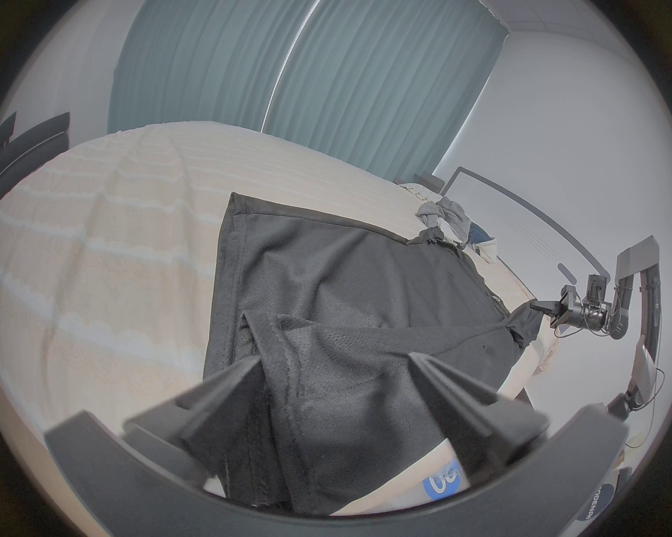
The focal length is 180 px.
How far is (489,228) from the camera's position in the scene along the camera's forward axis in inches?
43.22

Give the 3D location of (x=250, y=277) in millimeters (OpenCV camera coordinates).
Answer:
(-68, 7, 137)

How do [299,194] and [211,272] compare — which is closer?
[211,272]

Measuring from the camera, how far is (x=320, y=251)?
20.3 centimetres

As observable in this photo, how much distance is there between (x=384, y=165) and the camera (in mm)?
1578

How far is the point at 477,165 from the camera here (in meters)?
1.194

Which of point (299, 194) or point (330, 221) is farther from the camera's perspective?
point (299, 194)

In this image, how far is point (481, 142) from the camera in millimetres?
1122

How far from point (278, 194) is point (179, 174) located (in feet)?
0.532

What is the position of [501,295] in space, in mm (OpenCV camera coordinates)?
(560, 89, 474)

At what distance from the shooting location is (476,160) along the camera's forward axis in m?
1.194

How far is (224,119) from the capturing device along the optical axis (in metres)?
1.037

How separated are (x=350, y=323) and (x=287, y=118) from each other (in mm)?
1644

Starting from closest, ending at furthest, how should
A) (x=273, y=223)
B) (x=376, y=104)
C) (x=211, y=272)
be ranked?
(x=211, y=272)
(x=273, y=223)
(x=376, y=104)

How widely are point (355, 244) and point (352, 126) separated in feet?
5.121

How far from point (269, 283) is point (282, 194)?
0.209 meters

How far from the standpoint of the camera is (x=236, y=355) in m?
0.094

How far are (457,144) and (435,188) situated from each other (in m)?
0.548

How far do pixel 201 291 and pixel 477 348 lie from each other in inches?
11.77

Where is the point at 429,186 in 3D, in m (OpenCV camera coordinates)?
(0.964, -0.849, 1.627)

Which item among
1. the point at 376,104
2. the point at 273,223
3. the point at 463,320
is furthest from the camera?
the point at 376,104

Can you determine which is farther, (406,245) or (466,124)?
(466,124)

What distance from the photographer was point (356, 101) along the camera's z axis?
1137mm
